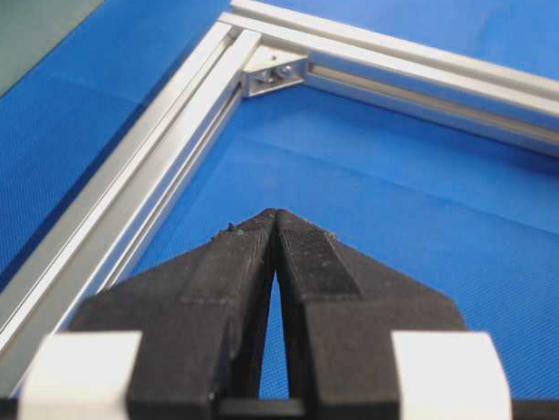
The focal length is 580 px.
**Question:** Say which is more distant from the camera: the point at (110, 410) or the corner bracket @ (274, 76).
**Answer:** The corner bracket @ (274, 76).

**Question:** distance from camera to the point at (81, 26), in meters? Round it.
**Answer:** 0.38 meters.

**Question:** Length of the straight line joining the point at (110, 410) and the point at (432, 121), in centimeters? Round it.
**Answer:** 30 centimeters.

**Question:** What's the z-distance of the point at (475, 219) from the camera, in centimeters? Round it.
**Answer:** 30 centimeters.

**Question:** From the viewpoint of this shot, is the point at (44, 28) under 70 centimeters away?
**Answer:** Yes.

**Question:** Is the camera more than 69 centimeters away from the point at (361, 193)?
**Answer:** No.

